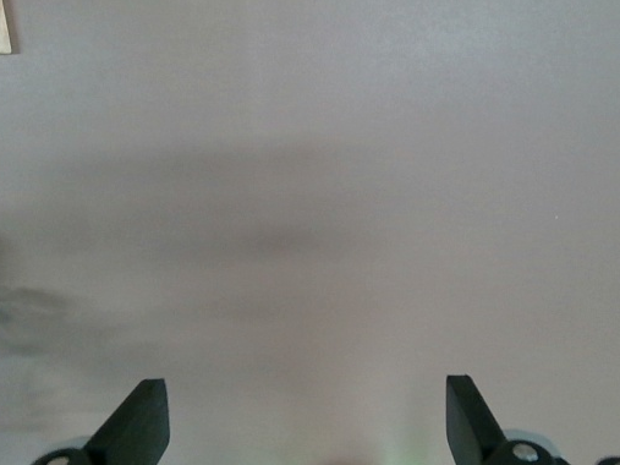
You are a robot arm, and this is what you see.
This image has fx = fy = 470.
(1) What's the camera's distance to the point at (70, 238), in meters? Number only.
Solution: 0.631
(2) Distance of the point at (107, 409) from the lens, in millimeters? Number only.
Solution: 709
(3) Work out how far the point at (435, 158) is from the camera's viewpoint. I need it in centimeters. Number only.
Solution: 55.5
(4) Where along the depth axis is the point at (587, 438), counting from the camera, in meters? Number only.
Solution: 0.652
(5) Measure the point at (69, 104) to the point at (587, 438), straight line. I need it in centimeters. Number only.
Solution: 81.7
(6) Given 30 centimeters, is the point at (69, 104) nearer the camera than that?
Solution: No.
